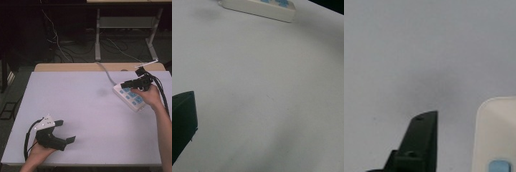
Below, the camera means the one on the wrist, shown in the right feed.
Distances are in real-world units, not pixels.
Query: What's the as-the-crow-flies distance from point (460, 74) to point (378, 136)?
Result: ~8.2 centimeters
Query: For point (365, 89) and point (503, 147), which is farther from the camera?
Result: point (365, 89)
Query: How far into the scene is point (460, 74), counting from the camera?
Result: ~22.4 centimeters
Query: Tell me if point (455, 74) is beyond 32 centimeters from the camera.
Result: no
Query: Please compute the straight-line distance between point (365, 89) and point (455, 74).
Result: ~8.4 centimeters
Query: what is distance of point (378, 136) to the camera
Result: ~22.3 centimeters
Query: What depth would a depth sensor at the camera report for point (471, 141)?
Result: ~19.0 centimeters
